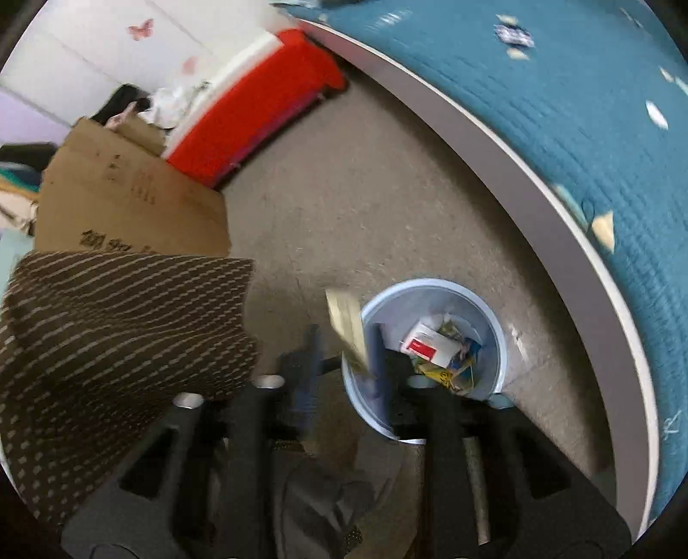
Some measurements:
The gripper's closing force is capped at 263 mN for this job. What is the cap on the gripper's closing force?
263 mN
Tell me the distance between the camera and the pale-blue plastic bin at [498, 344]. No need to be exact.
around 12 in
Tell me the distance from the viewpoint to the surface at [554, 334]. No need to be exact.
around 17 in
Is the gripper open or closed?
The gripper is nearly closed, with its jaws close together around a pale object.
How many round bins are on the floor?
One
dist the surface at [225, 113] to the pale-blue plastic bin at [498, 344]? No need to be exact.
around 43 in
How far from the camera would you say the spot at [348, 326] is? No need to be exact.
around 5 in
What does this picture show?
A gripper holds a pale, blurry item over a round bin with litter in it, on a grey floor between a blue patterned surface and a cardboard box.
